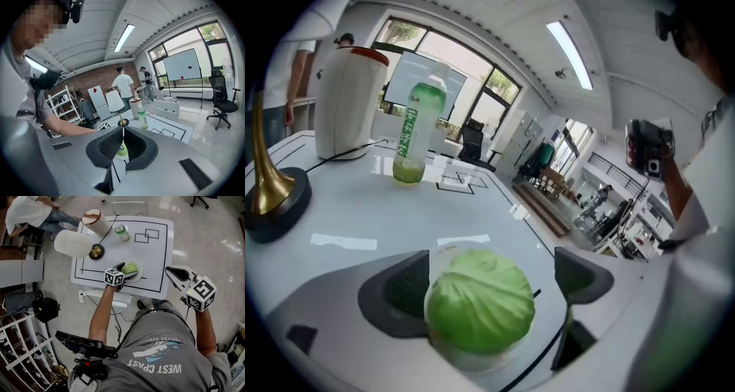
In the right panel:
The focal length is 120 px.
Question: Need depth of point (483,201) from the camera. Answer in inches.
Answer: That's 11.2 in.

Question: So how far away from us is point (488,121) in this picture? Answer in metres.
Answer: 2.303 m, roughly.

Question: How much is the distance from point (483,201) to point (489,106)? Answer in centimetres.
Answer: About 316.6 cm, straight-line.

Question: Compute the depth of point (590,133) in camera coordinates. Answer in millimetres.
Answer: Looks like 4741 mm.

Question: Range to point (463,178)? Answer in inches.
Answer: I'd estimate 13.3 in.

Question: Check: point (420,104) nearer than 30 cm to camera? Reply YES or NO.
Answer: YES

